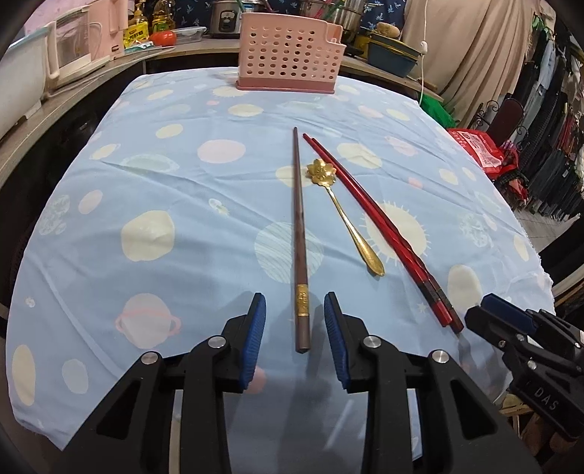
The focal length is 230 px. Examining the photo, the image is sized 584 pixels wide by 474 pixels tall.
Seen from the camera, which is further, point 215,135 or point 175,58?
point 175,58

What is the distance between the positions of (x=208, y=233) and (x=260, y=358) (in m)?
0.089

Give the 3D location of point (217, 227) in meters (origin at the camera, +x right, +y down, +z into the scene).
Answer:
(-0.053, -0.007, 0.156)

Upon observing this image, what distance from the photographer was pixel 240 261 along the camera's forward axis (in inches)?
5.66

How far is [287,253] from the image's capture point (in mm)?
153

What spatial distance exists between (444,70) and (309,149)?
1358 millimetres

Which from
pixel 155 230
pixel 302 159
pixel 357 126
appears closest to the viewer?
pixel 155 230

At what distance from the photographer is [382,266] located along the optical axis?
0.153 meters

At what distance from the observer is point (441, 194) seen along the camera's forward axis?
0.756 ft

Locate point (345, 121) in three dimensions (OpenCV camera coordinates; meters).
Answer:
(0.076, -0.165, 0.294)

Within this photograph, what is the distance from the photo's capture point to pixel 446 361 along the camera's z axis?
2.33 inches

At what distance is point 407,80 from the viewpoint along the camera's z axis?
65.9cm

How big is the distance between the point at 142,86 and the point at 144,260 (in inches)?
17.65

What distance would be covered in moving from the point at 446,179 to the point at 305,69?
0.291 m

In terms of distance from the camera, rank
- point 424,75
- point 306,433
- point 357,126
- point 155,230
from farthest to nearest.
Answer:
point 424,75, point 357,126, point 155,230, point 306,433

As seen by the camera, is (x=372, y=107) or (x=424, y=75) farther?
(x=424, y=75)

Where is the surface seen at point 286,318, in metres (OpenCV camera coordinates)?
(-0.003, 0.047, 0.127)

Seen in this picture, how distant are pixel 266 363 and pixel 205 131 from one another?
23.8 cm

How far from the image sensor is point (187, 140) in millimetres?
216

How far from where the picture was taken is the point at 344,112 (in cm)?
31.5

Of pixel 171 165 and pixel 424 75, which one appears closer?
pixel 171 165

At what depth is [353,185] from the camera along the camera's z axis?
201mm

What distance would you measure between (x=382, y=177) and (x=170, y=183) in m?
0.207
